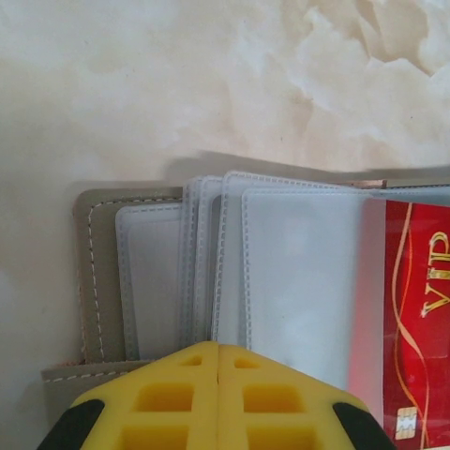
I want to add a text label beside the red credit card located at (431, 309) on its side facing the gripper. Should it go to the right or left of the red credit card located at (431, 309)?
left

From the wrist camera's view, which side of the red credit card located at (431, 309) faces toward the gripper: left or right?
left

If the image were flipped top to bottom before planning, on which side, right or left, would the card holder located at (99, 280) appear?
left

